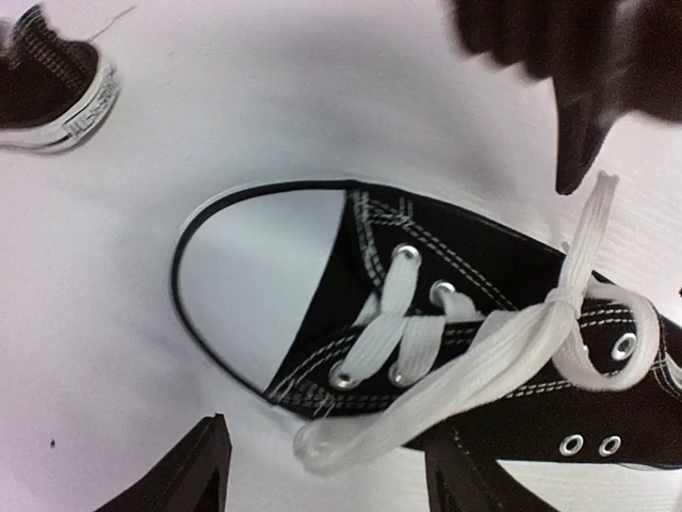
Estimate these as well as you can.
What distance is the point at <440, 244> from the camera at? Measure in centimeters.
10.8 centimeters.
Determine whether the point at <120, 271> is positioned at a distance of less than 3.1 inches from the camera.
No.
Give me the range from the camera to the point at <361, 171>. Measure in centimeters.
15.1 centimeters.
